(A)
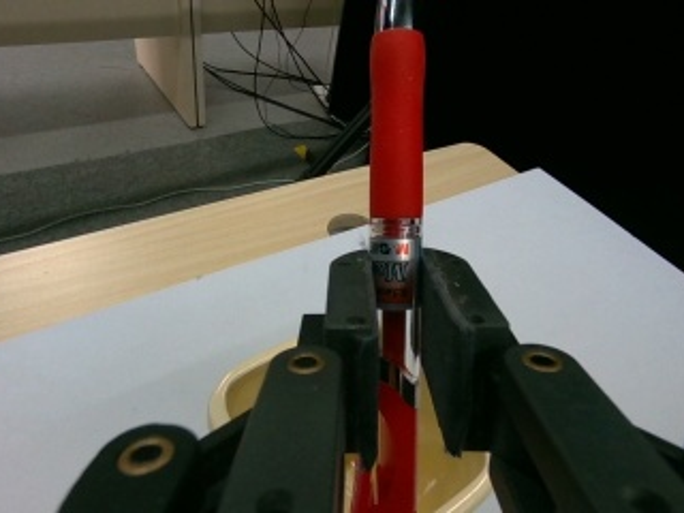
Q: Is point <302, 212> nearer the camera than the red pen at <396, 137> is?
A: Nope.
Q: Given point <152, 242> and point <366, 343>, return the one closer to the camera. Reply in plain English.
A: Measured from the camera, the closer of point <152, 242> and point <366, 343> is point <366, 343>.
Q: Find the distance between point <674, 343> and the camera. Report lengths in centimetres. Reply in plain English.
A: The camera sees point <674, 343> at a depth of 36.4 cm.
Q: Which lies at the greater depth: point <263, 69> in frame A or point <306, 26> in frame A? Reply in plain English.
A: Comparing point <263, 69> in frame A with point <306, 26> in frame A, the object at greater depth is point <263, 69> in frame A.
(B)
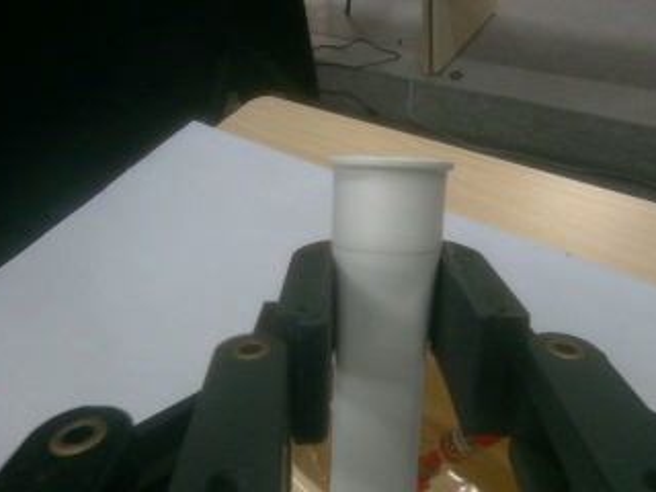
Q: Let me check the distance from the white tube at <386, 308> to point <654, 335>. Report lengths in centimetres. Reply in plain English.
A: Straight-line distance, the white tube at <386, 308> to point <654, 335>: 25.8 cm.
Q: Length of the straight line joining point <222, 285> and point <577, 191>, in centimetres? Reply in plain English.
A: Point <222, 285> and point <577, 191> sit about 29.8 cm from each other.
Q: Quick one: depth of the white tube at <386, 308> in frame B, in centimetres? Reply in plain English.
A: From where the picture was taken, the white tube at <386, 308> in frame B is about 8.0 cm away.
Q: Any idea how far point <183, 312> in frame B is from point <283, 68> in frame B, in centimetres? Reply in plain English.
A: The distance of point <183, 312> in frame B from point <283, 68> in frame B is about 103.6 cm.
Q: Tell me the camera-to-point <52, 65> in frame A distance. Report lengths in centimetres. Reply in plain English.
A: The camera is separated from point <52, 65> in frame A by 189.6 cm.
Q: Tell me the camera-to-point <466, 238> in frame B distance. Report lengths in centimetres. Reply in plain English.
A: Relative to the camera, point <466, 238> in frame B sits at a depth of 32.6 cm.
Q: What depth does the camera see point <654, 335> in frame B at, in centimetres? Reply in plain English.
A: The camera is separated from point <654, 335> in frame B by 25.6 cm.
